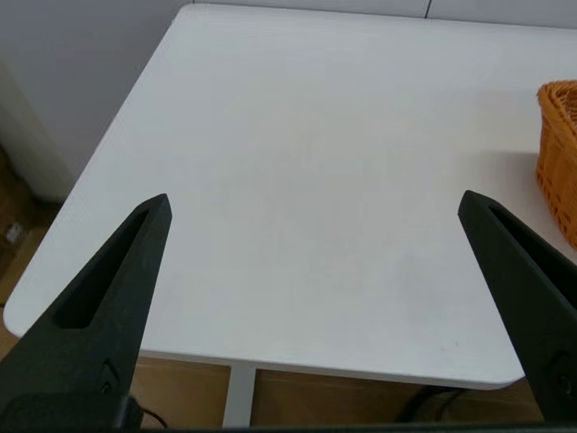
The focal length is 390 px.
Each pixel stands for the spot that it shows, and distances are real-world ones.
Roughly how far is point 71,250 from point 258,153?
20.8 cm

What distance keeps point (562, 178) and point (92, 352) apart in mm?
428

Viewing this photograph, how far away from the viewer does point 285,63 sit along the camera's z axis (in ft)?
1.820

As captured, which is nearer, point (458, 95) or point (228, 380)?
point (458, 95)

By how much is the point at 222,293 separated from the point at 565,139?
0.326m

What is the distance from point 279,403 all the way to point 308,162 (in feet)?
2.292

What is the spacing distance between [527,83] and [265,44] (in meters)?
0.385

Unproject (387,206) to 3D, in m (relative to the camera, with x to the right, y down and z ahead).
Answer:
(0.100, -0.010, 0.392)

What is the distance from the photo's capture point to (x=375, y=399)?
92.6cm

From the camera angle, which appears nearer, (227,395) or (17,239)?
(227,395)

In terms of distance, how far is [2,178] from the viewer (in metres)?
1.109

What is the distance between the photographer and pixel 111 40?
0.752m

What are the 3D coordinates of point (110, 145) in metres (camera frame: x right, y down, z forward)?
(-0.198, -0.079, 0.431)

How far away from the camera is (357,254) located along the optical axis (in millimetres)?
354

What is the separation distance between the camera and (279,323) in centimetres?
30.9

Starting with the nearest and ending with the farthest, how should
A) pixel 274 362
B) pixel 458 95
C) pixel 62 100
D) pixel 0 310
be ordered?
pixel 274 362 < pixel 458 95 < pixel 62 100 < pixel 0 310

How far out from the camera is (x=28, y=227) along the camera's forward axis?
1254mm

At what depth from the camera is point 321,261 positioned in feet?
1.141

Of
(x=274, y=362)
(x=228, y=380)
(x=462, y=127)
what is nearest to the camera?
(x=274, y=362)

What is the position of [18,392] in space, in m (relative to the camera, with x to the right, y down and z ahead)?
(-0.043, 0.028, 0.061)

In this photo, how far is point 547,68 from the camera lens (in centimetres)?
58.0

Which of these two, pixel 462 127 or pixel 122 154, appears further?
pixel 462 127

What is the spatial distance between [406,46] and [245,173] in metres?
0.367
